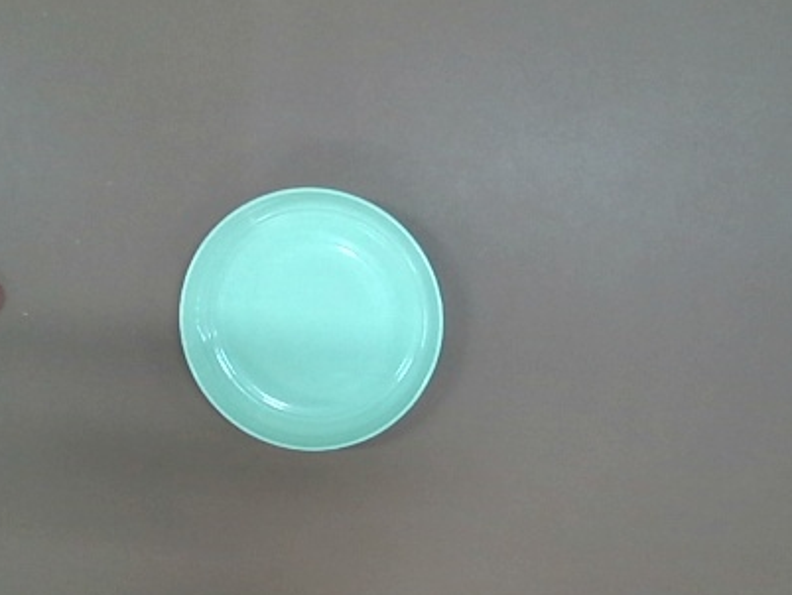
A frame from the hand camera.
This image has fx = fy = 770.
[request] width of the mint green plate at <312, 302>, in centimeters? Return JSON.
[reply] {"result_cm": 19.8}
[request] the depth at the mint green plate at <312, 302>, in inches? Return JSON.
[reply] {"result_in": 23.3}
